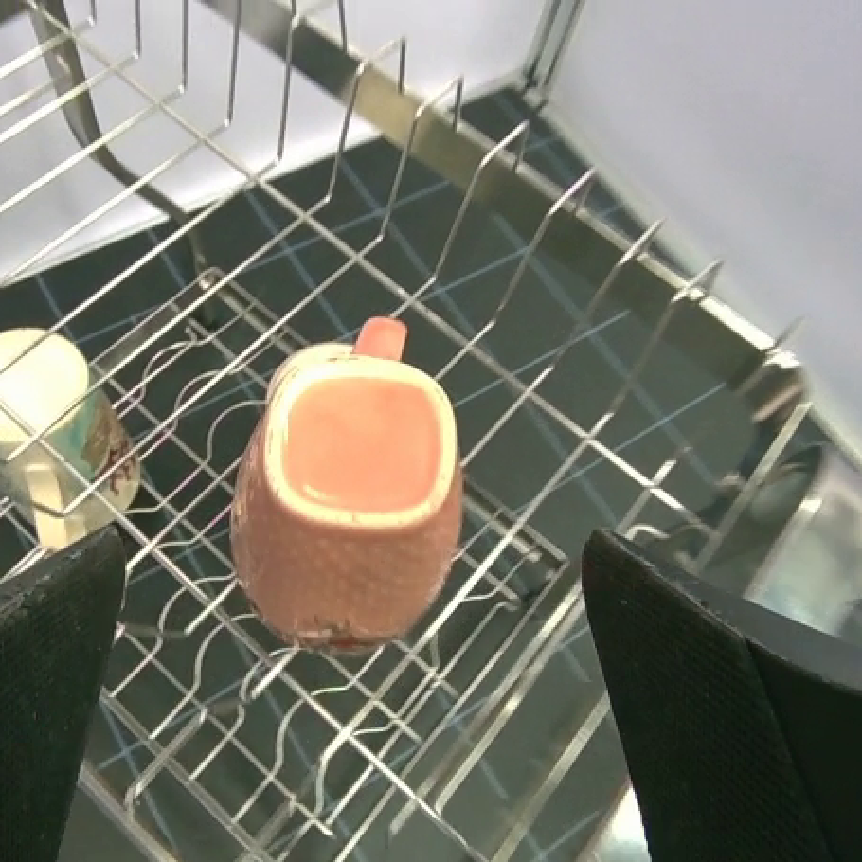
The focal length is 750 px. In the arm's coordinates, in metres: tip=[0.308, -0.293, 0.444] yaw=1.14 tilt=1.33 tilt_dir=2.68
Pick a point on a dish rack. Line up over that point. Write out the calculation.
Dish rack: pixel (360, 785)
Going straight down, the gripper lands at: (340, 596)
Offset right in the image ≈ 0.042 m
Offset up in the image ≈ -0.028 m
Image right, in the arm's axes = (cos(yaw), sin(yaw)) = (cos(1.14), sin(1.14)) = (0.418, 0.909)
Image up, in the arm's axes = (-sin(yaw), cos(yaw)) = (-0.909, 0.418)
Move = offset right * image right + offset up * image up = 0.042 * (0.418, 0.909) + (-0.028) * (-0.909, 0.418) = (0.043, 0.026) m
Goal = tip + move = (0.308, -0.293) + (0.043, 0.026) = (0.351, -0.267) m
Length of the move = sqrt(0.043^2 + 0.026^2) = 0.050 m
Lined up before the move (within 0.02 m)? 0.050 >= 0.02, so no
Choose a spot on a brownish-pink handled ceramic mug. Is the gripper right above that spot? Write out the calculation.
Brownish-pink handled ceramic mug: pixel (349, 478)
Going straight down, the gripper lands at: (340, 596)
Offset right in the image ≈ 0.000 m
Offset up in the image ≈ 0.020 m
Image right, in the arm's axes = (cos(yaw), sin(yaw)) = (cos(1.14), sin(1.14)) = (0.418, 0.909)
Image up, in the arm's axes = (-sin(yaw), cos(yaw)) = (-0.909, 0.418)
Move = offset right * image right + offset up * image up = 0.000 * (0.418, 0.909) + 0.020 * (-0.909, 0.418) = (-0.018, 0.008) m
Goal = tip + move = (0.308, -0.293) + (-0.018, 0.008) = (0.290, -0.285) m
Length of the move = sqrt((-0.018)^2 + 0.008^2) = 0.01970 m
Lined up (within 0.02 m)? 0.01970 < 0.02, so yes
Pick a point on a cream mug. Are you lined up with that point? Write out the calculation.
Cream mug: pixel (33, 374)
Going straight down, the gripper lands at: (340, 596)
Offset right in the image ≈ -0.162 m
Offset up in the image ≈ 0.180 m
Image right, in the arm's axes = (cos(yaw), sin(yaw)) = (cos(1.14), sin(1.14)) = (0.418, 0.909)
Image up, in the arm's axes = (-sin(yaw), cos(yaw)) = (-0.909, 0.418)
Move = offset right * image right + offset up * image up = -0.162 * (0.418, 0.909) + 0.180 * (-0.909, 0.418) = (-0.231, -0.072) m
Goal = tip + move = (0.308, -0.293) + (-0.231, -0.072) = (0.077, -0.365) m
Length of the move = sqrt((-0.231)^2 + (-0.072)^2) = 0.242 m
Lined up (within 0.02 m)? 0.242 >= 0.02, so no
